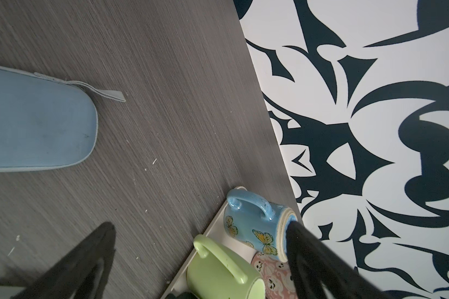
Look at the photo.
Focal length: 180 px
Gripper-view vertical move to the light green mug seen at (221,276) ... Down.
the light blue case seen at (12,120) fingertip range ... 175 millimeters.
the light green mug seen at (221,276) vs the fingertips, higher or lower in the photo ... Lower.
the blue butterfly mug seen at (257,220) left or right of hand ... Right.
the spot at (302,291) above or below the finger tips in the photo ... Below.
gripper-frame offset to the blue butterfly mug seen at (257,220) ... Right 108 millimeters, down 193 millimeters, forward 158 millimeters.
